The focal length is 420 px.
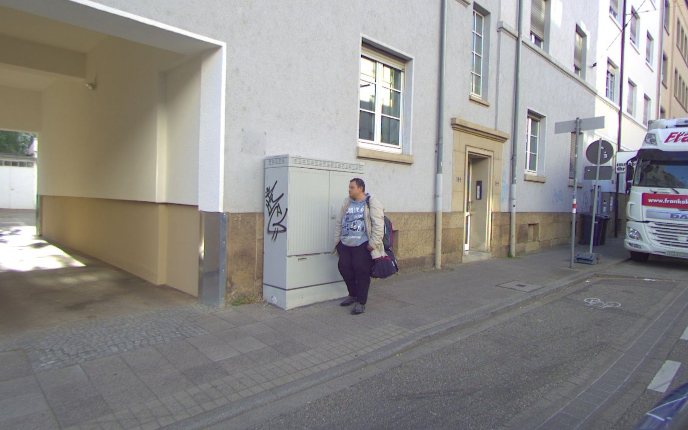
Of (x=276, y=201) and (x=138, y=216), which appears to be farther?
(x=138, y=216)

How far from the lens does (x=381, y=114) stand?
26.6 feet

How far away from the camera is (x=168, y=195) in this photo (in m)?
6.03

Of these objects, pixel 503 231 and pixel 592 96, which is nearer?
pixel 503 231

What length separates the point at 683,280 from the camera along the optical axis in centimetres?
866

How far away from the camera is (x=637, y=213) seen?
36.6 ft

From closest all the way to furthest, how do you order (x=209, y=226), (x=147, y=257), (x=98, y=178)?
1. (x=209, y=226)
2. (x=147, y=257)
3. (x=98, y=178)

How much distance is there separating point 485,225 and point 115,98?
837 centimetres

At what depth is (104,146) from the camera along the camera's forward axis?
7.77m

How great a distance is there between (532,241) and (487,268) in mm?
4510

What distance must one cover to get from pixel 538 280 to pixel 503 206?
10.9ft

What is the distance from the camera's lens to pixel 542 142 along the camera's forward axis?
1275cm

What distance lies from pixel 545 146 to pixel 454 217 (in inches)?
221

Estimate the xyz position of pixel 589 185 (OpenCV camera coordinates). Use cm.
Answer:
(897, -105, 1582)

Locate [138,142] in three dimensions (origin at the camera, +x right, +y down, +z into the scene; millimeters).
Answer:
(-3327, -1126, 6596)

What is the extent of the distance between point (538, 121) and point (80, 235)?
498 inches

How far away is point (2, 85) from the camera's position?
11263 millimetres

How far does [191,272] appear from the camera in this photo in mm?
7104

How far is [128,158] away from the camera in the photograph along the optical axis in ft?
22.6

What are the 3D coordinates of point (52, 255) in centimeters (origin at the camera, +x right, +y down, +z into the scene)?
(-589, 79, 823)

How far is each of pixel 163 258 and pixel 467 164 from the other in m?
6.43

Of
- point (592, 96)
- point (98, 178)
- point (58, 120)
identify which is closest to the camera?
point (98, 178)
